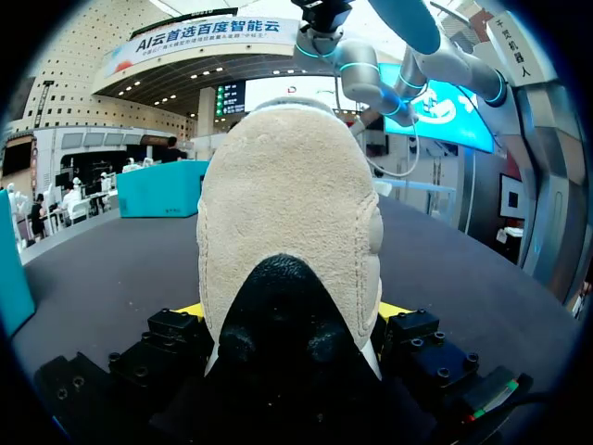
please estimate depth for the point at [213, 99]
5.76m
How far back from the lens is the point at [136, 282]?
0.16m
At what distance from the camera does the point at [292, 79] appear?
5.27m
